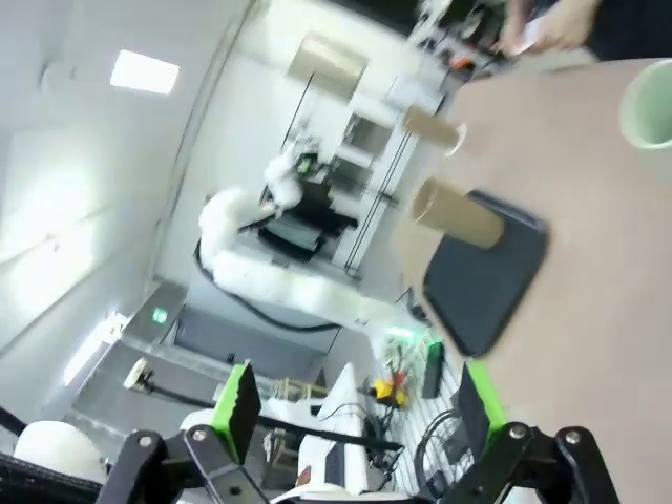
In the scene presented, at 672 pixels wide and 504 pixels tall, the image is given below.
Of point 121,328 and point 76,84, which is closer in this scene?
point 76,84

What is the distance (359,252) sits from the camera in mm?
4774

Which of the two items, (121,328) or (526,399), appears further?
(121,328)

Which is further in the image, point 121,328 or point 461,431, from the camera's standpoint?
point 121,328

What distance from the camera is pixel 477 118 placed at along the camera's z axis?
2.958 feet

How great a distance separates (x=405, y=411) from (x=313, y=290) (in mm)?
440

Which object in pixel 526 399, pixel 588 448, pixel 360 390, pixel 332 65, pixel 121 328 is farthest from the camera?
pixel 332 65

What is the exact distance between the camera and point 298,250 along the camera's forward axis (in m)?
4.40

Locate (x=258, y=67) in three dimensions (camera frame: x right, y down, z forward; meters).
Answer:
(-0.938, -2.337, 3.994)

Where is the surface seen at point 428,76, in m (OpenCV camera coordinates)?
(1.099, -2.275, 4.075)

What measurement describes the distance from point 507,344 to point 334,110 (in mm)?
4156

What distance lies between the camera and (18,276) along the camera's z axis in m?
1.94

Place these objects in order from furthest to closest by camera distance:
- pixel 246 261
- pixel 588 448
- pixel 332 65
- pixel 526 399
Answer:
pixel 332 65, pixel 246 261, pixel 526 399, pixel 588 448

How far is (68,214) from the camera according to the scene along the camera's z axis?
2.37 meters

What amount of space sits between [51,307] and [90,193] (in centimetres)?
100.5

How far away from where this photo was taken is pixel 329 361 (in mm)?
4809

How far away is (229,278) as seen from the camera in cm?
104.2

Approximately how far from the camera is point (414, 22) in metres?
3.85

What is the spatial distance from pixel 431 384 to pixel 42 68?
248.1 centimetres

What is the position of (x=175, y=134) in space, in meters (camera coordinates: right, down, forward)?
(-1.776, -1.422, 3.710)

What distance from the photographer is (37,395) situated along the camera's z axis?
246.2cm

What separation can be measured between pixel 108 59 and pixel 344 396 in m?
2.64

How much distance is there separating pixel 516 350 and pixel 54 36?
2.54m
